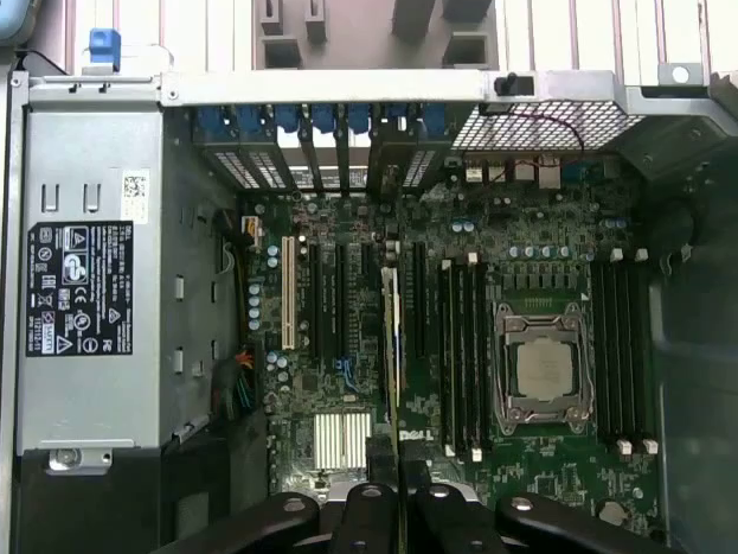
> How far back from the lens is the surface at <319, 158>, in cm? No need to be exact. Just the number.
30
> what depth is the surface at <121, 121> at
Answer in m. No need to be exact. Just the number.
0.23
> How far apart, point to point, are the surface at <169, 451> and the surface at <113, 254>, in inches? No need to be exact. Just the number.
4
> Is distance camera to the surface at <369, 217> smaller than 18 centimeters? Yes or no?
no
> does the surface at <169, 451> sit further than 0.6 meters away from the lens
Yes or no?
no
